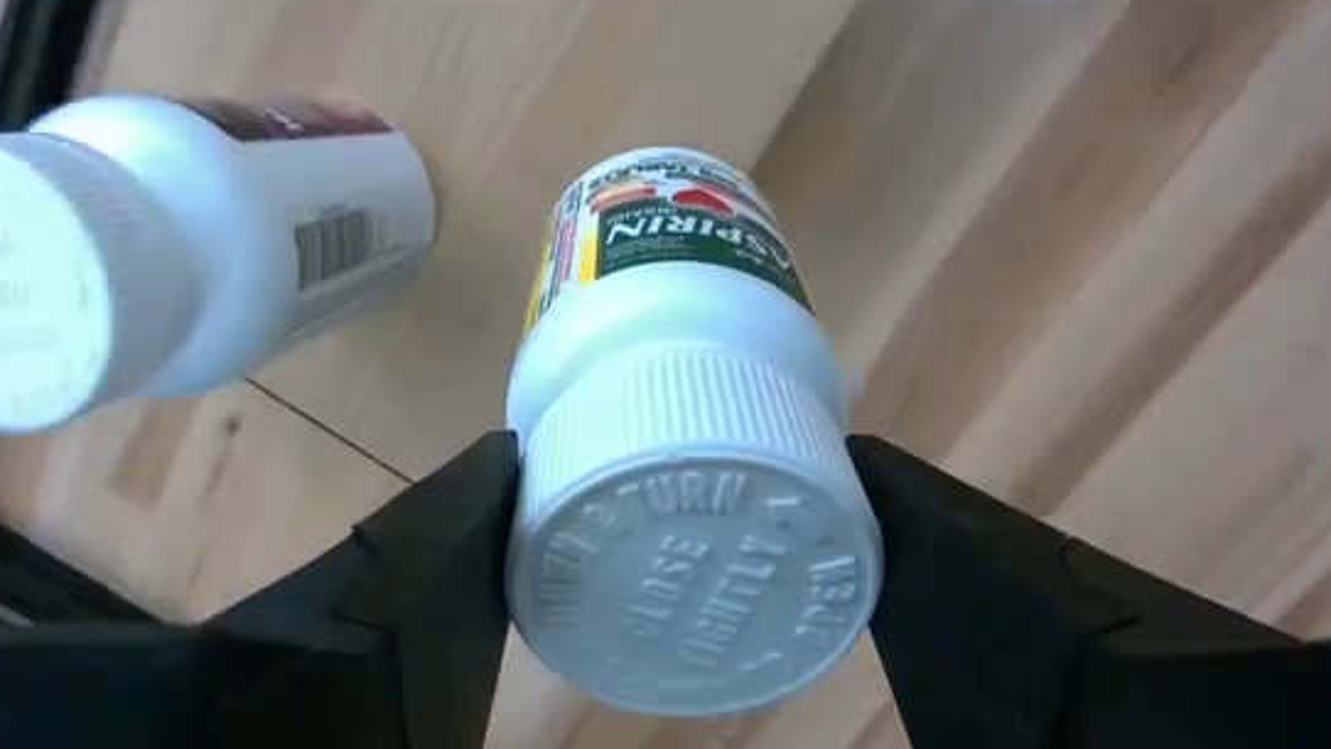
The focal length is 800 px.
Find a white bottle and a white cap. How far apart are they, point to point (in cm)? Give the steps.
White bottle: at (97, 254), depth: about 14.0 cm
White cap: at (20, 268), depth: about 13.7 cm
Difference across the image: about 1.2 cm
Depth difference = 14.0 - 13.7 = 0.3 cm
Total distance = sqrt(difference across the image^2 + depth difference^2) = sqrt(1.2^2 + 0.3^2) = 1.2 cm
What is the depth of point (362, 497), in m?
0.363
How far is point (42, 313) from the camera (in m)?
0.140
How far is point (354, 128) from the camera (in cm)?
25.6
